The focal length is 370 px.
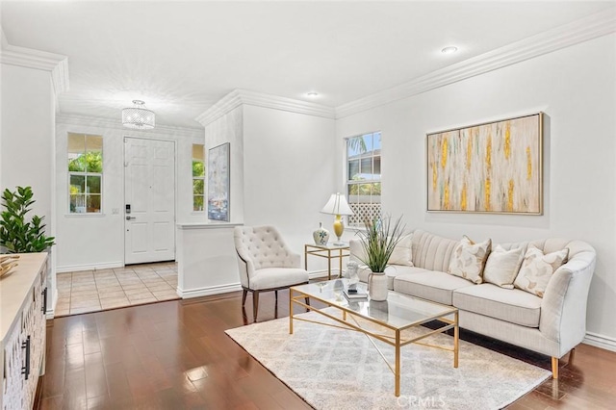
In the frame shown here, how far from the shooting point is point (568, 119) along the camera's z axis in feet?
10.2

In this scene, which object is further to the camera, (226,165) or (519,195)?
(226,165)

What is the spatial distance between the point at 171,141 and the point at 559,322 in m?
6.58

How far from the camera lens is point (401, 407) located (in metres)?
2.07

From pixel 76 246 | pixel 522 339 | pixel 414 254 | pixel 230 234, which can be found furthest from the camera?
pixel 76 246

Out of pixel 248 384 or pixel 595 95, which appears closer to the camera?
pixel 248 384

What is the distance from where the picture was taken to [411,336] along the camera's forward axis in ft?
10.2

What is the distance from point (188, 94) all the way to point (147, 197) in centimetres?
268

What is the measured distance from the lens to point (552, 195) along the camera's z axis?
321 cm

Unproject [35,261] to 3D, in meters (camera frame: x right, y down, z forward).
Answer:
(-1.64, 0.34, 2.21)

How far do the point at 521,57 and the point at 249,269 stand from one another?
10.8ft

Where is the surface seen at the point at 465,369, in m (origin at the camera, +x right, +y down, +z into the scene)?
(1.08, 1.13, 2.53)

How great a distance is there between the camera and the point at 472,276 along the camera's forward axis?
3248mm

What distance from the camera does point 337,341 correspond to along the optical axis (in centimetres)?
302

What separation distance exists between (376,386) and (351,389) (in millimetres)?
162

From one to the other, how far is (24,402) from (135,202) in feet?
18.1

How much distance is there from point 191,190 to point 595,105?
20.6ft

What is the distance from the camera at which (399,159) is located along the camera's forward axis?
15.3 feet

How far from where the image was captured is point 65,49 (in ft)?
11.4

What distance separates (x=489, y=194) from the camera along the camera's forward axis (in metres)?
3.66

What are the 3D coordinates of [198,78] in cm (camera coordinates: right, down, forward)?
(-127, -147, 428)

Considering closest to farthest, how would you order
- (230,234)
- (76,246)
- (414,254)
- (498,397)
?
(498,397) → (414,254) → (230,234) → (76,246)

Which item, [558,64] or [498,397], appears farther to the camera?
[558,64]
